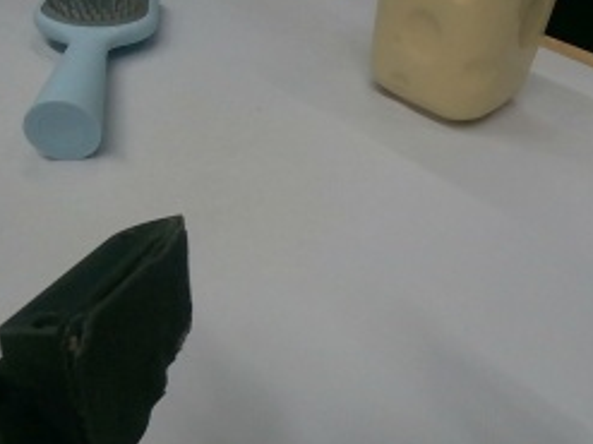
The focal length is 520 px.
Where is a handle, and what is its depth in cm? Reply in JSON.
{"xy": [63, 123], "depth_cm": 22.9}
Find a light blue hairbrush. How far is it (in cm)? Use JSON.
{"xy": [99, 13], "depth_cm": 31.2}
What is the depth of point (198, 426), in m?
0.152
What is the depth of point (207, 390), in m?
0.162
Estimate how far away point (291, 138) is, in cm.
27.9
